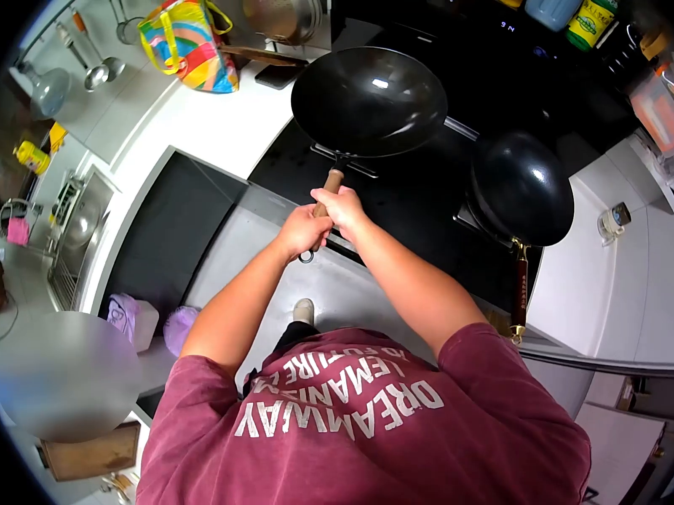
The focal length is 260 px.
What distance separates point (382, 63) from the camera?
1.566 ft

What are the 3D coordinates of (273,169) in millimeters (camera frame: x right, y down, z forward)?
(-179, -230, 682)

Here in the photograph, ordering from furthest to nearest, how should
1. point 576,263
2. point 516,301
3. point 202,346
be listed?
point 576,263 → point 516,301 → point 202,346

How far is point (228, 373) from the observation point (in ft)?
0.96

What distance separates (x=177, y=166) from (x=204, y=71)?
29.27 inches

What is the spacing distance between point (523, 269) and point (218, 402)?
556 millimetres

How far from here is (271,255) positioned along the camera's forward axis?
0.38 meters

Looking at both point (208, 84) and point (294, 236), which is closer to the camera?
point (294, 236)

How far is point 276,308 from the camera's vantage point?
1.37 m

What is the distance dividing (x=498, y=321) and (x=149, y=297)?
1.60m

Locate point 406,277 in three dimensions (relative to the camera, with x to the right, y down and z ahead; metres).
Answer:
(0.095, 0.034, 0.344)

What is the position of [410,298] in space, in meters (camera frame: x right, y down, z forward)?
(0.100, 0.064, 0.340)

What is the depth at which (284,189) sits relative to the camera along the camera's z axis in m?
0.68

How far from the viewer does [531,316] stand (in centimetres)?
57.4

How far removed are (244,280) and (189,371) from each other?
0.15 m

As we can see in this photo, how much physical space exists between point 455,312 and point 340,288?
1098 millimetres

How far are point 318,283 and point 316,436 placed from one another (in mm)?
1247

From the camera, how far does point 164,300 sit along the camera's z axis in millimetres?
1169

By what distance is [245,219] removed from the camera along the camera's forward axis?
57.49 inches

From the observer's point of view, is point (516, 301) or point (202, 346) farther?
point (516, 301)

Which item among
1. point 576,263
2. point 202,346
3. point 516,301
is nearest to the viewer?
point 202,346

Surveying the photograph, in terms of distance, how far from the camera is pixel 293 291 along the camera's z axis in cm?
141.8
